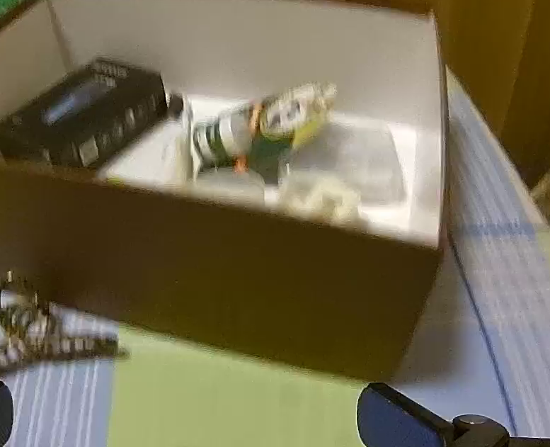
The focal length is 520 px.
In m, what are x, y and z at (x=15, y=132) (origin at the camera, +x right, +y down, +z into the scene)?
(-0.197, -0.073, 0.369)

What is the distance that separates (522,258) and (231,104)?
0.28 m

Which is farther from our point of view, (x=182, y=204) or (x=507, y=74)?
(x=507, y=74)

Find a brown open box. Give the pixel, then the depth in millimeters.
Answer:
(187,266), 244 millimeters

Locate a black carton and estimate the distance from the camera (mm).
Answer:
[85,121], 380 mm

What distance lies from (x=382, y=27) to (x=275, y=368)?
0.26 meters

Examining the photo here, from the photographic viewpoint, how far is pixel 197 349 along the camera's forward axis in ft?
0.97

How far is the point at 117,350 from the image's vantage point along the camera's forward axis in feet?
0.96

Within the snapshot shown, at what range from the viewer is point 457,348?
0.30m

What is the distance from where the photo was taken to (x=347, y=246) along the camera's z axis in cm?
20.8

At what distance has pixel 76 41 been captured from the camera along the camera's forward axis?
45.3cm

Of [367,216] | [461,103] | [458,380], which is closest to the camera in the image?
[458,380]

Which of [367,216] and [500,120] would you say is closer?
[367,216]

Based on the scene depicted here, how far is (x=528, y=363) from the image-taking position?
28.7cm

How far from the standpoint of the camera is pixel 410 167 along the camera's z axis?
0.41 metres

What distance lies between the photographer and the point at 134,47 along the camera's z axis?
1.467ft

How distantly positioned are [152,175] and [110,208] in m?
0.17

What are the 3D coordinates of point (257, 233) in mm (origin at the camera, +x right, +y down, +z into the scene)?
(-7, 4, 216)

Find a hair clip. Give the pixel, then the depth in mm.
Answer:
[35, 337], 289 mm

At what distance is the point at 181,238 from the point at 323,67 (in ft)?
0.81
